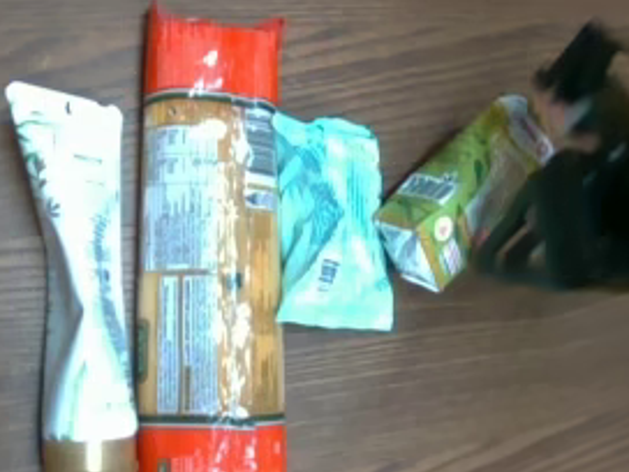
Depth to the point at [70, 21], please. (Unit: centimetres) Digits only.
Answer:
44.5
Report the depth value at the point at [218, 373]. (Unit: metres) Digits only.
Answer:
0.398
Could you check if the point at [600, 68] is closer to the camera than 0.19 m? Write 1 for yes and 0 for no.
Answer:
0
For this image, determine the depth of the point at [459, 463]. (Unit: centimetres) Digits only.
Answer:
48.0
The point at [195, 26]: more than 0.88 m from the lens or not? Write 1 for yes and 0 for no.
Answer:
0
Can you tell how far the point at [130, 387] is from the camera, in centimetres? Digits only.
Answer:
40.0
